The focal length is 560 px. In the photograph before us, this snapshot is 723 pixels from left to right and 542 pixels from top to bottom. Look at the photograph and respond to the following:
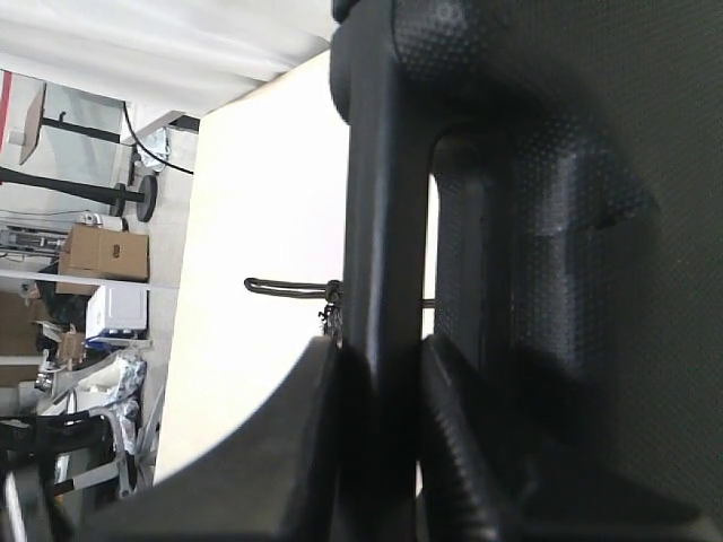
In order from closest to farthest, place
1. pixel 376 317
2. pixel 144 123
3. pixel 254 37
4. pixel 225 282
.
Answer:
1. pixel 376 317
2. pixel 254 37
3. pixel 225 282
4. pixel 144 123

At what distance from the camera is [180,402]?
0.84m

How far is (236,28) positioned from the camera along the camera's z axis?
0.59 meters

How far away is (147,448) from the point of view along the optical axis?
3.12 meters

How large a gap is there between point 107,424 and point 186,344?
278.7 cm

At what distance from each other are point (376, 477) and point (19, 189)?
5.08 metres

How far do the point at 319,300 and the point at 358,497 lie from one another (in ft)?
1.50

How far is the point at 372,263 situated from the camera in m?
0.10

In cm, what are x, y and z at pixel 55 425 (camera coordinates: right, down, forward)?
(-164.6, 95.9, 304.3)

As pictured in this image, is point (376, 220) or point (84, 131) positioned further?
point (84, 131)

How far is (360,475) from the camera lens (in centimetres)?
10.0

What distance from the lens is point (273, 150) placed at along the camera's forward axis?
2.212 ft

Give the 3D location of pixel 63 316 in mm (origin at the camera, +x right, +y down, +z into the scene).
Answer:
(-2446, 567, 4636)

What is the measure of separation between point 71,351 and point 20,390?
2.170 feet

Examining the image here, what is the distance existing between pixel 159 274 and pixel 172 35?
3636mm

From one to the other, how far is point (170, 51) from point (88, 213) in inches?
171.53

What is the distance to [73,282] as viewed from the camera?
3998 mm

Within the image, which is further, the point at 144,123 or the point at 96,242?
the point at 96,242

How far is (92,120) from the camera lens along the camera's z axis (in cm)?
438.4

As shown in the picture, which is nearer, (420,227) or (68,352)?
(420,227)

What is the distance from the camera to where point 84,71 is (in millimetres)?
716

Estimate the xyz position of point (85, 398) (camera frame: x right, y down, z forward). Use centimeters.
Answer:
(-187.1, 102.2, 382.6)

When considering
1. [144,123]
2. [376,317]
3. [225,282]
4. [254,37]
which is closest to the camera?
[376,317]
